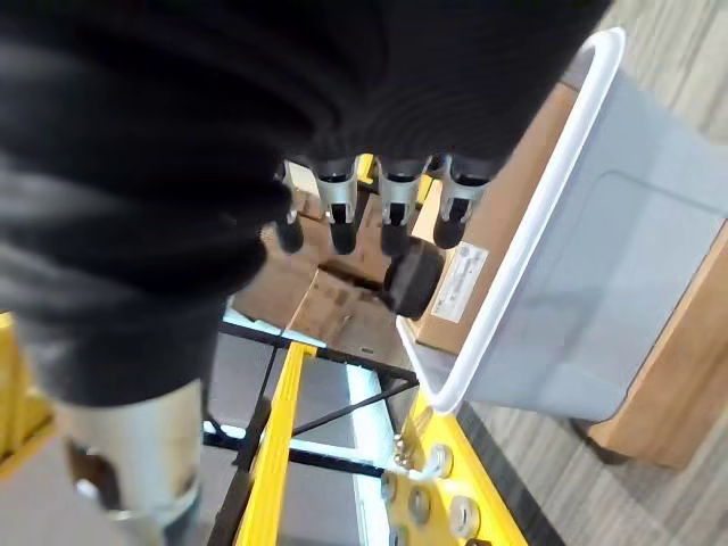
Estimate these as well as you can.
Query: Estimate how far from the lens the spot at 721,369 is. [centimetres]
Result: The spot at 721,369 is at a depth of 54.9 cm.
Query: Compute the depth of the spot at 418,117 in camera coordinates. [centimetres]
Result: Seen from the camera, the spot at 418,117 lies at a depth of 8.6 cm.
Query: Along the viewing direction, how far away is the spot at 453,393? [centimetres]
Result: The z-distance from the camera to the spot at 453,393 is 50.3 cm.
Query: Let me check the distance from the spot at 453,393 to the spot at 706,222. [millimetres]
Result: The real-world distance between the spot at 453,393 and the spot at 706,222 is approximately 407 mm.
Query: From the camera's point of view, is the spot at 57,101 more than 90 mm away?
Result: Nope
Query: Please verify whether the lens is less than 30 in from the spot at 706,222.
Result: Yep
